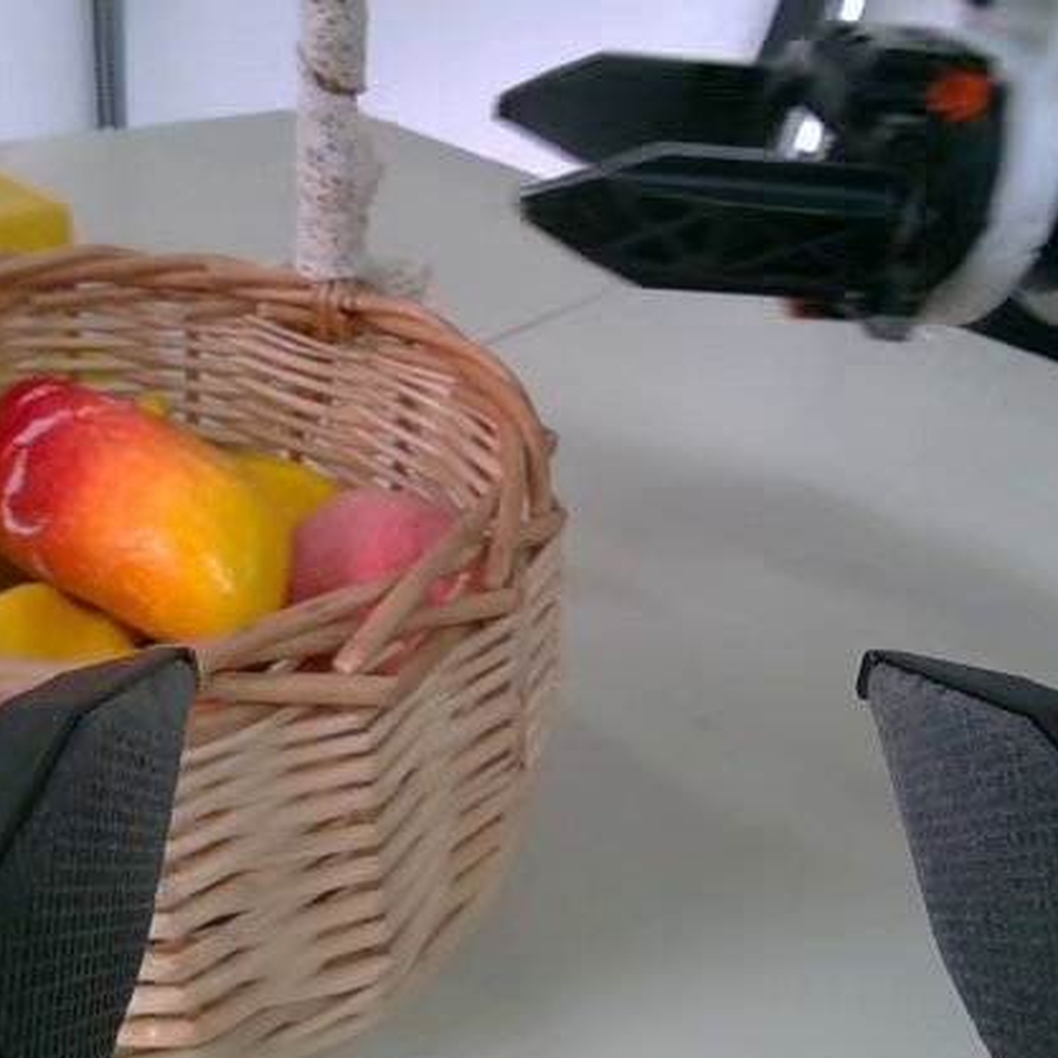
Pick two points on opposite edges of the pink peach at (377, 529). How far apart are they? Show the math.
True span ≈ 3.8 cm
Edge pixels: (293, 555), (444, 510)
Apparent span = sqrt((444 - 293)^2 + (555 - 510)^2) = 158 px
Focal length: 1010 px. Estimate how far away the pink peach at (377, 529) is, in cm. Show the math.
Distance from the camera = focal length * true span / apparent span = 1010 * 3.8 / 158 = 24.3 cm
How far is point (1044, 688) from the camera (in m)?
0.080
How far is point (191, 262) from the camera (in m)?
0.281
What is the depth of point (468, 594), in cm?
17.4
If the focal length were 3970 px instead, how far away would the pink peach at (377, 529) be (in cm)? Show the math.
Distance from the camera = focal length * true span / apparent span = 3970 * 3.8 / 158 = 95.5 cm
